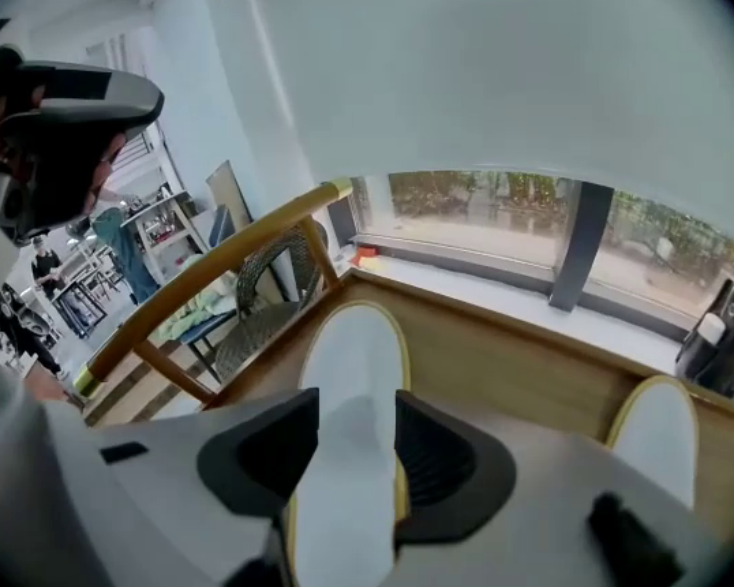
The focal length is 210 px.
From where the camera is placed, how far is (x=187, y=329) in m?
0.690

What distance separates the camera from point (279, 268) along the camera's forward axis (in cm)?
106.0

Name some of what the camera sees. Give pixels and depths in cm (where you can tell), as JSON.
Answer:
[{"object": "straight slipper", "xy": [652, 430]}, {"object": "table", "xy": [516, 351], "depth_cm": 16.5}, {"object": "angled slipper", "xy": [352, 358]}]

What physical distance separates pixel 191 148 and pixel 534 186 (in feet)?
6.831

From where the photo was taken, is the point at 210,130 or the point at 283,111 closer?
the point at 283,111

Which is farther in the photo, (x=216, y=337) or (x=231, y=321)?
(x=216, y=337)

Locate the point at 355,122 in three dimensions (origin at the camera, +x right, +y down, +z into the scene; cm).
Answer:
(-2.9, -50.9, 50.4)

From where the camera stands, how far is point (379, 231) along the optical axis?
1.035m

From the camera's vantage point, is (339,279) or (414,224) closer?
(339,279)

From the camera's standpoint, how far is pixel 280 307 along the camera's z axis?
81.8 centimetres

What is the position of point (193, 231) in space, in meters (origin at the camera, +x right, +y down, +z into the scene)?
(-1.482, -0.530, 1.381)

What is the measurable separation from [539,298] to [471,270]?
245 mm

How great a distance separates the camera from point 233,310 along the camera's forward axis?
76.2cm

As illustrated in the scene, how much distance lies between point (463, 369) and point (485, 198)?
70.4 cm

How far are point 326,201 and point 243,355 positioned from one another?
25.66 inches

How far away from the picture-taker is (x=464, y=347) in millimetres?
185

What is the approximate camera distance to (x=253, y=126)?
1.799ft

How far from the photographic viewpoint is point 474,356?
176 millimetres
